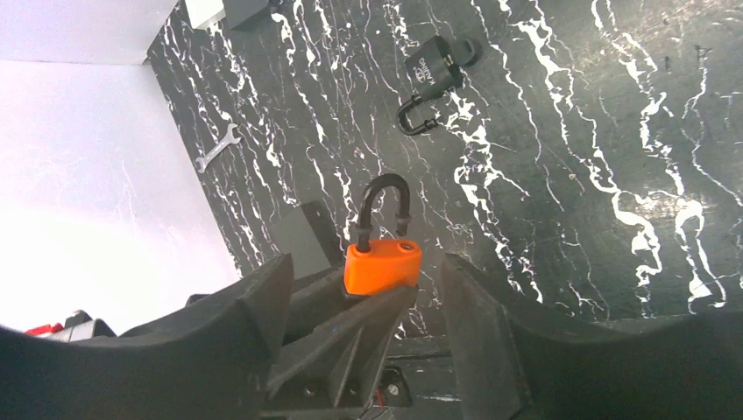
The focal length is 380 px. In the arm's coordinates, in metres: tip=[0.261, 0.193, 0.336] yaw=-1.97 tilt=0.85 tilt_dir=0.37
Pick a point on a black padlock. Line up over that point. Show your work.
Black padlock: at (437, 60)
Where the gripper would land: (560, 159)
Offset right in the image ≈ -0.129 m
Offset up in the image ≈ 0.100 m
Image right, in the arm's axes = (cos(yaw), sin(yaw)) = (cos(-1.97), sin(-1.97)) = (-0.389, -0.921)
Image up, in the arm's axes = (-sin(yaw), cos(yaw)) = (0.921, -0.389)
Move = offset right × image right + offset up × image up = -0.129 × (-0.389, -0.921) + 0.100 × (0.921, -0.389) = (0.142, 0.080) m
New position = tip + move = (0.261, 0.193) + (0.142, 0.080) = (0.403, 0.273) m
Distance to move = √(0.142² + 0.080²) = 0.163 m
Lined up before the move (within 0.02 m)? 0.163 ≥ 0.02, so no
